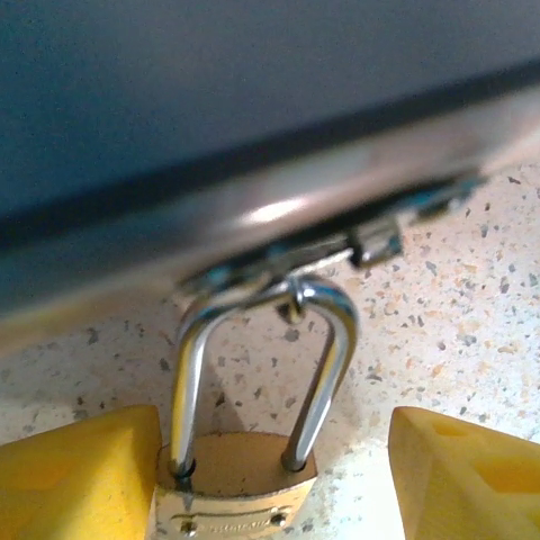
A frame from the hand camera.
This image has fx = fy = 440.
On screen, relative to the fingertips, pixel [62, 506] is lower.
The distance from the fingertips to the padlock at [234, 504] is 1.9 cm.
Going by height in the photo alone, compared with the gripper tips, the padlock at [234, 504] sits lower.
